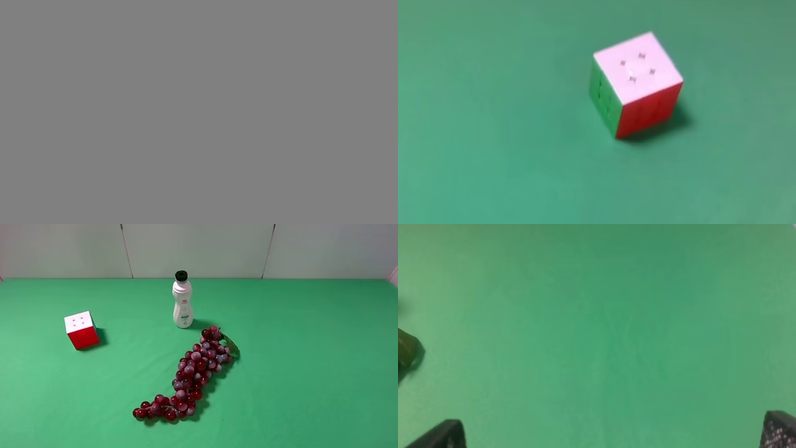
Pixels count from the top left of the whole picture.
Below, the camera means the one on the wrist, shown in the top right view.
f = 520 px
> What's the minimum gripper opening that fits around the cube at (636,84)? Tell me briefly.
Somewhere near 74 millimeters.
